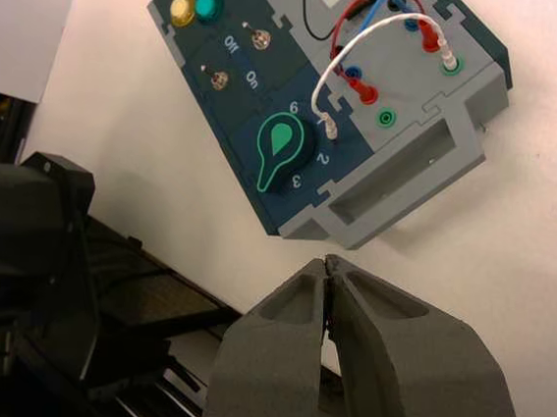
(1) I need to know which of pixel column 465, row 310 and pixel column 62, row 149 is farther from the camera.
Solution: Pixel column 62, row 149
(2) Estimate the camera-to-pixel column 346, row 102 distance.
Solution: About 319 mm
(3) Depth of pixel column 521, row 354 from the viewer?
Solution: About 312 mm
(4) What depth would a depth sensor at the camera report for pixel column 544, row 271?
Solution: About 308 mm
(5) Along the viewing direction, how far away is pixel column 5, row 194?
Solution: About 414 mm
